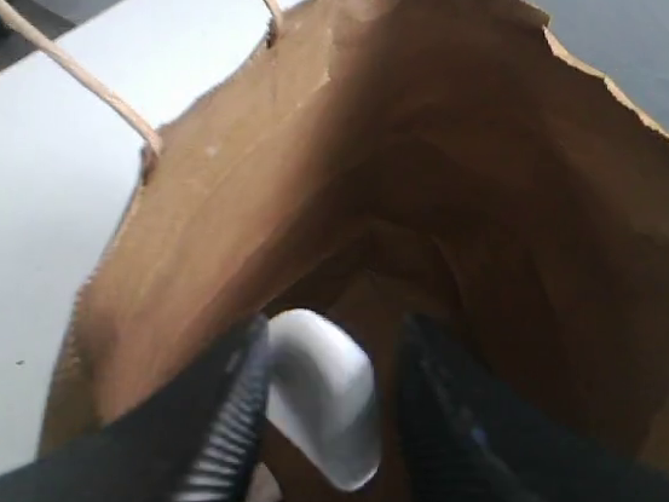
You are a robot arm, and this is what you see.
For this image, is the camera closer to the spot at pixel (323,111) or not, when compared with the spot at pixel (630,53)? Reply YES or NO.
YES
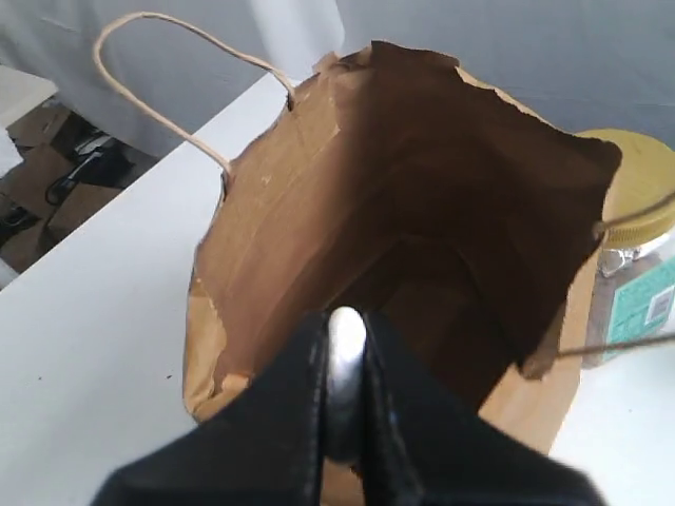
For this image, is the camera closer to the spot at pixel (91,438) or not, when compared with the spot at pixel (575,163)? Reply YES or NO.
NO
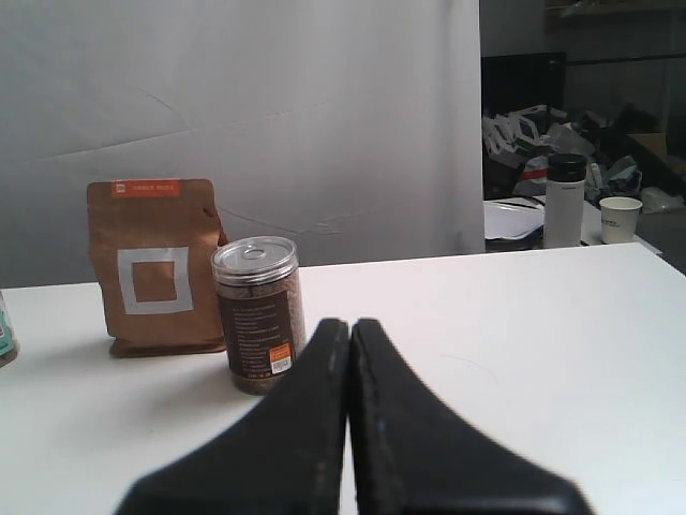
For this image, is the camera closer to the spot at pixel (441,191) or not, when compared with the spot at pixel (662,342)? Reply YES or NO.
NO
